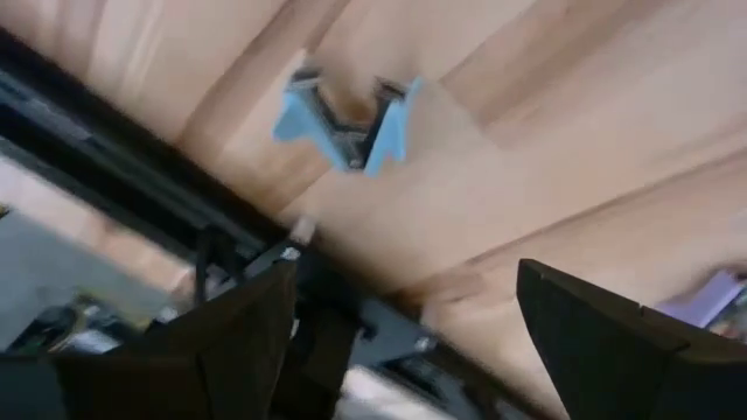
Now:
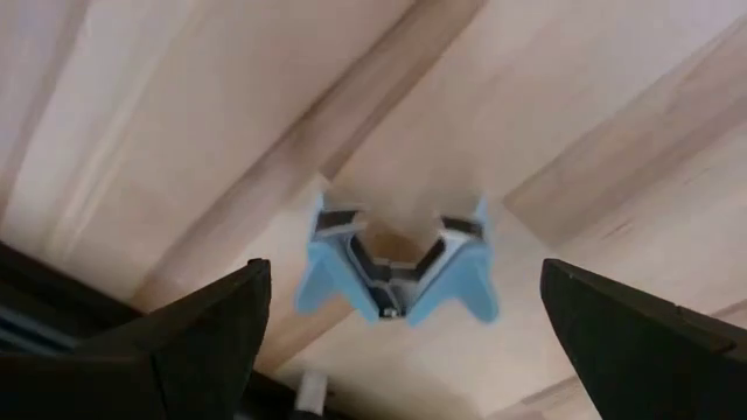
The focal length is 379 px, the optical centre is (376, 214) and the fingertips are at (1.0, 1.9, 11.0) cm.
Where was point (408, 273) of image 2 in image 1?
[362, 128]
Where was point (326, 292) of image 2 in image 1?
[298, 133]
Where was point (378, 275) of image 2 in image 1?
[341, 128]
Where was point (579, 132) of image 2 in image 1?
[497, 24]
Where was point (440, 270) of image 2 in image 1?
[379, 124]
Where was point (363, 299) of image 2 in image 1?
[330, 147]
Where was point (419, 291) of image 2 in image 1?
[370, 143]
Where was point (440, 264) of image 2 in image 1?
[379, 119]
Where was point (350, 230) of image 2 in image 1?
[313, 82]
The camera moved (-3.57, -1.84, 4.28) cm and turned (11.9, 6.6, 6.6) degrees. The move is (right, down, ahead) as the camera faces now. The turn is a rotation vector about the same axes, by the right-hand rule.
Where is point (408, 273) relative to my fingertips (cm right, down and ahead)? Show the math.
In image 1: (362, 128)
Lens distortion: small
Without the rotation = (362, 128) rotated by (-11.9, -6.6, -6.6) degrees = (314, 212)
Shift in x = 314 − 408 = -94 px
Pixels from centre = 314 − 376 = -62 px
Depth = (focal length × move right − pixels from centre × move ahead) ÷ shift = (379 × (-3.57) − (-62) × 4.28) ÷ (-94) = (-1353.03 − (-265.36)) ÷ (-94) = -1087.67 ÷ (-94) = 11.6 cm
Right of the camera = (x − centre x) × depth ÷ focal length = (408 − 376) × 11.6 ÷ 379 = 1.0 cm
Down from the camera = (y − centre y) × depth ÷ focal length = (273 − 214) × 11.6 ÷ 379 = 1.8 cm
From the fingertips = (right, down, depth) − fingertips = (1.0, 1.8, 11.6) − (1.0, 1.9, 11.0) = (0.0, -0.1, 0.6) cm
Between the fingers? maybe
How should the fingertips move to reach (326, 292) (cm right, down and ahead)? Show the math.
In image 1: (298, 133)
Lens distortion: small
Without the rotation = (298, 133) rotated by (-11.9, -6.6, -6.6) degrees = (249, 224)
Shift in x = 249 − 326 = -77 px
Pixels from centre = 249 − 376 = -127 px
Depth = (focal length × move right − pixels from centre × move ahead) ÷ shift = (379 × (-3.57) − (-127) × 4.28) ÷ (-77) = (-1353.03 − (-543.56)) ÷ (-77) = -809.47 ÷ (-77) = 10.5 cm
Right of the camera = (x − centre x) × depth ÷ focal length = (326 − 376) × 10.5 ÷ 379 = -1.4 cm
Down from the camera = (y − centre y) × depth ÷ focal length = (292 − 214) × 10.5 ÷ 379 = 2.2 cm
From the fingertips = (right, down, depth) − fingertips = (-1.4, 2.2, 10.5) − (1.0, 1.9, 11.0) = (-2.4, 0.3, -0.5) cm
Between the fingers? maybe
